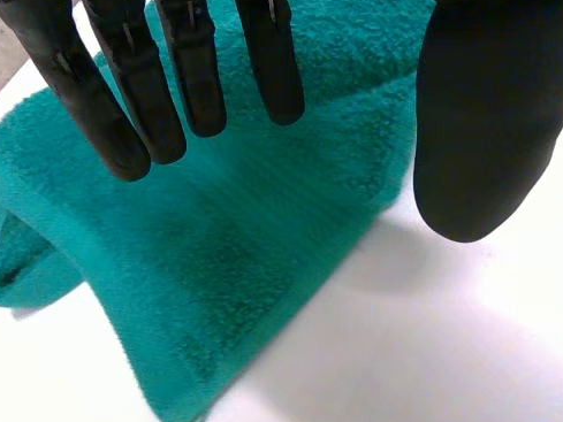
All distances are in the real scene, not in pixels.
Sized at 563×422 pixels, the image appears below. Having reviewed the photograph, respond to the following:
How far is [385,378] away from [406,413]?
0.01 m

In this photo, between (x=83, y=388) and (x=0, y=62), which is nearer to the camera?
(x=83, y=388)

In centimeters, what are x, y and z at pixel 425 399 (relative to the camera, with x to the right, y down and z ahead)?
(5.6, 7.4, 17.7)

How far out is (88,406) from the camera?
25.0cm

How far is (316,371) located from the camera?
196 mm

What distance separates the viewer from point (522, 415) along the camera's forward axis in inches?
6.43

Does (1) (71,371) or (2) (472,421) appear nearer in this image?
(2) (472,421)

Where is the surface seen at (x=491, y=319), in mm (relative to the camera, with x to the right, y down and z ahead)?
(83, 43, 182)

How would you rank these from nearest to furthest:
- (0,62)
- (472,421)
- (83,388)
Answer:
1. (472,421)
2. (83,388)
3. (0,62)

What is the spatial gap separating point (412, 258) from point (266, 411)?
94 millimetres

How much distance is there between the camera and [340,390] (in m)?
0.19

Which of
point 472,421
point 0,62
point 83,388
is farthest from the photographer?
point 0,62

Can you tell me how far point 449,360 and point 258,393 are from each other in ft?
0.27

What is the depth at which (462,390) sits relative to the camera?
0.570 ft

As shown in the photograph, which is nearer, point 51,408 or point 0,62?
point 51,408

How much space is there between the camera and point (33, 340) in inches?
11.59

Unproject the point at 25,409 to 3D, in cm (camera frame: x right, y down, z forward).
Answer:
(-15.6, 12.2, 26.6)

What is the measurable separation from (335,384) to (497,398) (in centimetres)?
6.1

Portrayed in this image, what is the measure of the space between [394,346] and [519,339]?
4.7 centimetres

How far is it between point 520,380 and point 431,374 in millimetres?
31

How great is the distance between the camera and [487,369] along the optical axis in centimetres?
17.4

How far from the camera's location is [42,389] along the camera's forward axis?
270mm

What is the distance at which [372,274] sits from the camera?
20.8cm
